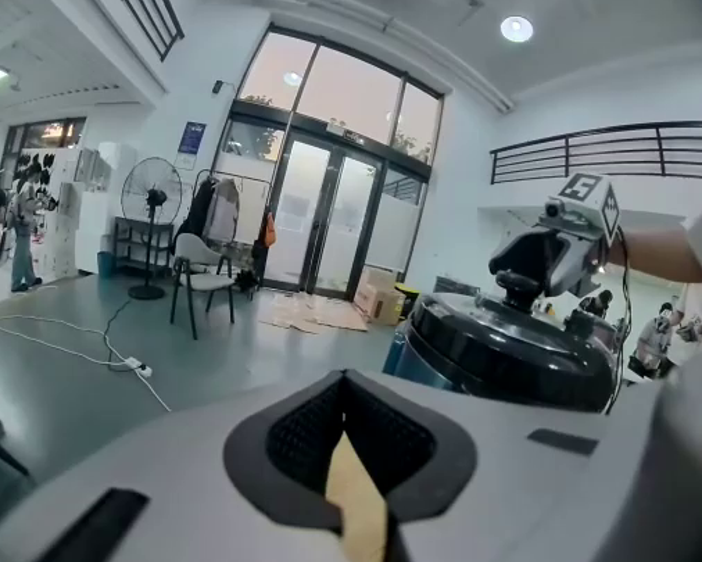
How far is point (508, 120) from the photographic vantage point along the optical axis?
313.2 centimetres

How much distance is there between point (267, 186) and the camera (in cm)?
266.5

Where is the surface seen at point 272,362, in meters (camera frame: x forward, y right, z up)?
(1.512, -0.602, -0.642)

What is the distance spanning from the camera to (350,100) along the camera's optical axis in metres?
2.797

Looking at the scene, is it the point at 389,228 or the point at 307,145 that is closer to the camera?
the point at 307,145

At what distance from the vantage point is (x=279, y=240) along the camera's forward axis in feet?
10.054

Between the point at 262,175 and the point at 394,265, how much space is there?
2692 mm

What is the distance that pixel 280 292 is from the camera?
124.27 inches

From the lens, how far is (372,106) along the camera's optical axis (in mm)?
2929

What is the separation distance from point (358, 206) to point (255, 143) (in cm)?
188.4

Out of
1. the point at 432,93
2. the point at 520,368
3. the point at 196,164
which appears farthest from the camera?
the point at 432,93

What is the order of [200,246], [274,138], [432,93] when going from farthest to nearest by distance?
1. [432,93]
2. [274,138]
3. [200,246]

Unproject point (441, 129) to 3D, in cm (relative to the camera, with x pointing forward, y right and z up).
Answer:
(331.4, 179.4, 290.5)

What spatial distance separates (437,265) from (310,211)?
2.495 m

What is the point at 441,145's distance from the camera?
10.848 feet

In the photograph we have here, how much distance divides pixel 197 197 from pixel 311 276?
1993mm

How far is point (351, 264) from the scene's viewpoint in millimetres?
3526

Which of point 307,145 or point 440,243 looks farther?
point 440,243

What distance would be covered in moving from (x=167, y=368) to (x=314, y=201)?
9.148 feet

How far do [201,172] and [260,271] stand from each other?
1.638 metres

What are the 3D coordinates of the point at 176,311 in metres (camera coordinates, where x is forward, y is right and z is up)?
(1.688, -1.710, -0.324)

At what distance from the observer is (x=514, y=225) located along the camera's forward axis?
4.230 meters
